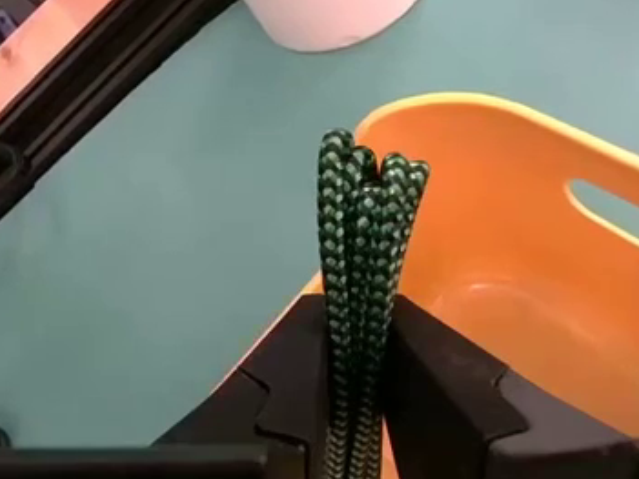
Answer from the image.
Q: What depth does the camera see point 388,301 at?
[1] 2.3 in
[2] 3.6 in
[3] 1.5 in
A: 2
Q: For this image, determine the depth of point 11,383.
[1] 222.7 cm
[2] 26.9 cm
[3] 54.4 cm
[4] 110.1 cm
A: 2
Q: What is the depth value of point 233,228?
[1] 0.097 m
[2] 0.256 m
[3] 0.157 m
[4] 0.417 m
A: 2
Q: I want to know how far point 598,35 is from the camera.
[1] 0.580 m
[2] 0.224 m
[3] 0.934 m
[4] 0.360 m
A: 2
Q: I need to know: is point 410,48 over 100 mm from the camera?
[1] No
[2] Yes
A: 2
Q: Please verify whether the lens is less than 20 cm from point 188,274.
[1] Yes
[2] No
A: 2
